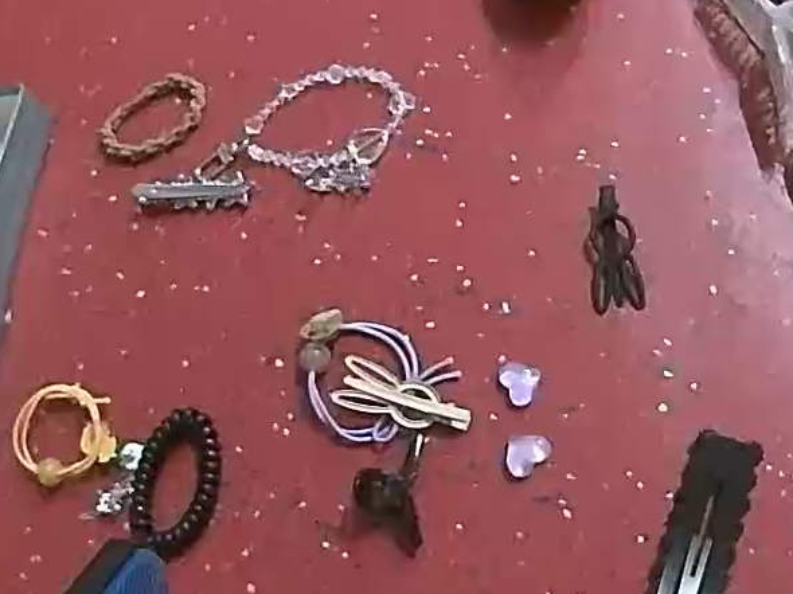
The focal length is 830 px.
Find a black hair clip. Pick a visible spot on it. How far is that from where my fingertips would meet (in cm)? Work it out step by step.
Where the fingertips would meet: at (520, 540), depth: about 12.9 cm
Black hair clip: at (613, 241), depth: about 35.3 cm
Forward = object depth - fingertip depth = 35.3 - 12.9 = 22.4 cm
Right of the fingertips: about 4.2 cm
Down from the fingertips: about -6.7 cm
Distance = sqrt(forward^2 + right^2 + down^2) = sqrt(22.4^2 + 4.2^2 + (-6.7)^2) = 23.8 cm
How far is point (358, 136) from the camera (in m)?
0.386
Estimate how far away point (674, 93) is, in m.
0.378
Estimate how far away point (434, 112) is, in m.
0.387
